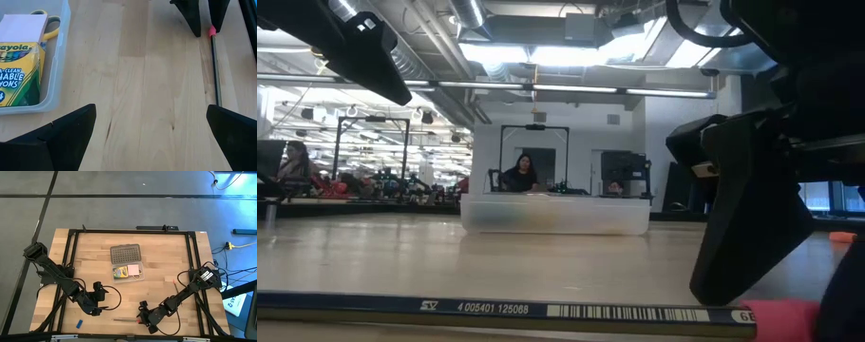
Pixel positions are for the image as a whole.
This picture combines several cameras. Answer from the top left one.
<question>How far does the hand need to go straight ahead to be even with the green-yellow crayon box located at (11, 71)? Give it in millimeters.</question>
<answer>About 105 mm along the axis.</answer>
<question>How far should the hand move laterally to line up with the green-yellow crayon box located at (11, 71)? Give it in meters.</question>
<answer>It's 0.181 m to the left.</answer>
